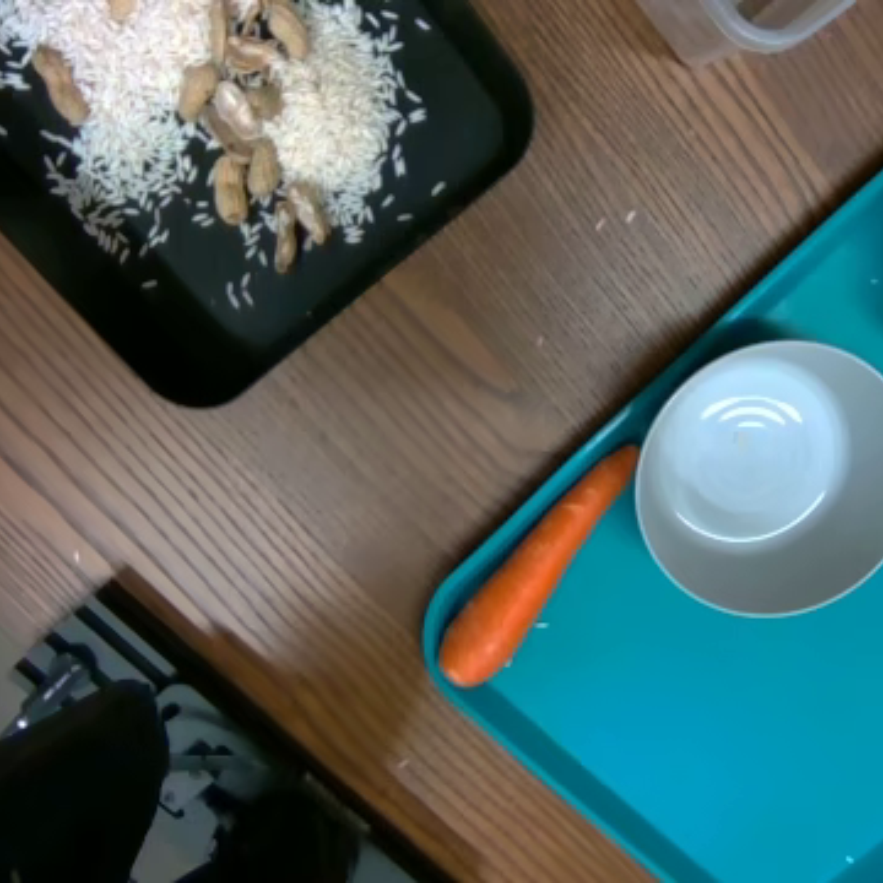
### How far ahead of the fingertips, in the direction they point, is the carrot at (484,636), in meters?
0.214m.

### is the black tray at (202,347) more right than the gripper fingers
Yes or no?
No.

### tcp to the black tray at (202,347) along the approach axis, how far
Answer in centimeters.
25.5cm.

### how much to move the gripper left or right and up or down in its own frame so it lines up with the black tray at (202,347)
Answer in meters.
Left: 0.148m, then down: 0.041m.

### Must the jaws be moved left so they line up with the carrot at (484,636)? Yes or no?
Yes.

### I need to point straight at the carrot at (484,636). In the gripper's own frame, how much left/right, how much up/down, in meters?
Left: 0.028m, then down: 0.164m.

